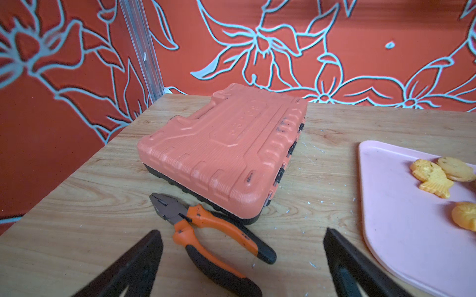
[request] Sideways, where's the orange case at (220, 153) compared to the fingertips?
A. 2.6cm left B. 2.6cm right
[reply] A
[request] How far does the pink tray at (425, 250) sit from the gripper fingertips?
A. 22.3cm B. 10.3cm C. 105.7cm D. 48.6cm
[reply] A
[request] If I'm looking through this camera, how far away is the orange case?
A. 30.3cm B. 21.4cm
[reply] B
